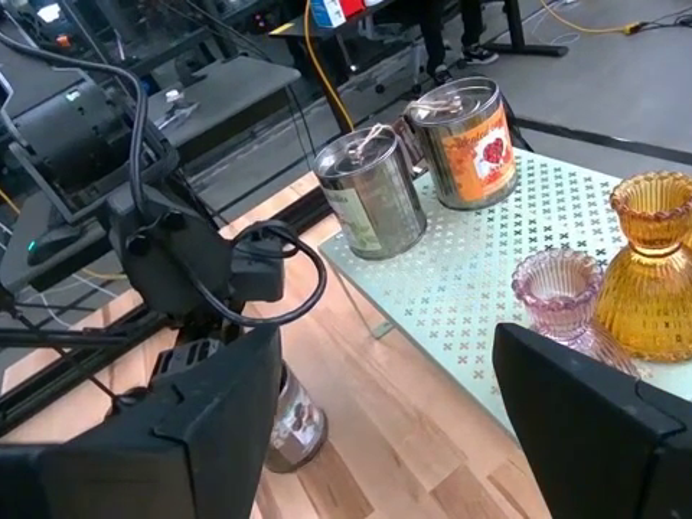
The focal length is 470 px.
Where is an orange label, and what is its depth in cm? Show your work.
Location: (479, 149)
Opposite edges: (450, 164), (510, 145)
Apparent size = √((510 − 450)² + (164 − 145)²) = 63 px
Physical size ≈ 5.5 cm
Depth = focal length × physical size ÷ apparent size = 470 × 5.5 ÷ 63 = 41.0 cm
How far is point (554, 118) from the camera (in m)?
2.31
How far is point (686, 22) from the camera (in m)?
2.50
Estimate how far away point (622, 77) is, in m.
2.35
